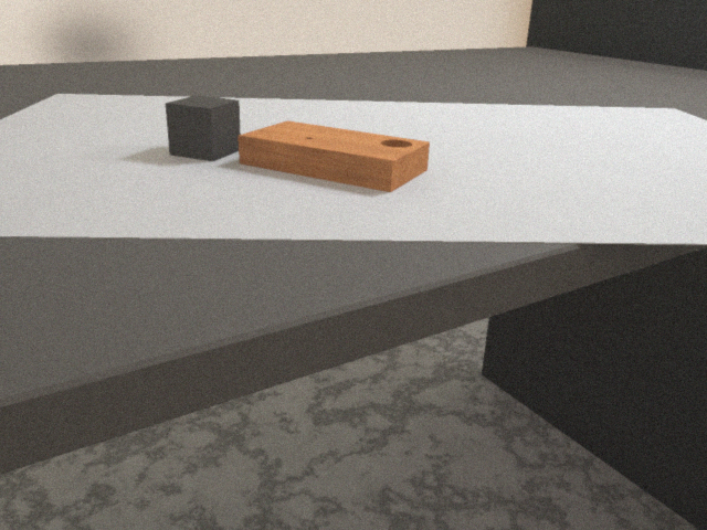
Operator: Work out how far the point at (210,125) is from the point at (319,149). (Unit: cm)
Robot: 8.8 cm.
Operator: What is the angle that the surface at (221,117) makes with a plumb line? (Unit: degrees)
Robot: 0 degrees.
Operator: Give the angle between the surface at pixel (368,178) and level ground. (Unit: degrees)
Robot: 90 degrees.
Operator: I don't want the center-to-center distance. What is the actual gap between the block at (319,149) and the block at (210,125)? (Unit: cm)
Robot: 1.9 cm.
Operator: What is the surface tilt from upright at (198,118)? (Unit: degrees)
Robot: 0 degrees.
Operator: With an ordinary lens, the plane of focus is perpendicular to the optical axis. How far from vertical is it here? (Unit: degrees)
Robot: 24 degrees.
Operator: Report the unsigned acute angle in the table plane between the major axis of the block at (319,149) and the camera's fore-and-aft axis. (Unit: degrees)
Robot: 63 degrees.
